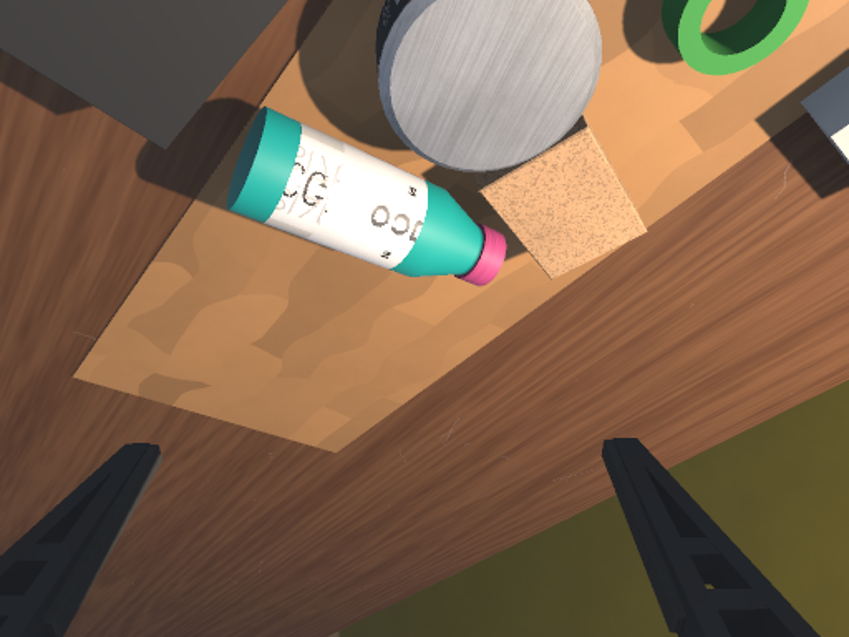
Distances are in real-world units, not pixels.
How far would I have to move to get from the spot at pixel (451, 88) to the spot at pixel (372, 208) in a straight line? 2.4 in
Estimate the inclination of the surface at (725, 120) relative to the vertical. 90°
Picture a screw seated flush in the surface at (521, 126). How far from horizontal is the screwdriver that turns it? 90°
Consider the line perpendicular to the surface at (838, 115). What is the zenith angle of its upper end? 90°
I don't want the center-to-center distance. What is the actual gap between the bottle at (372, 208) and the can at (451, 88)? 0.7 in
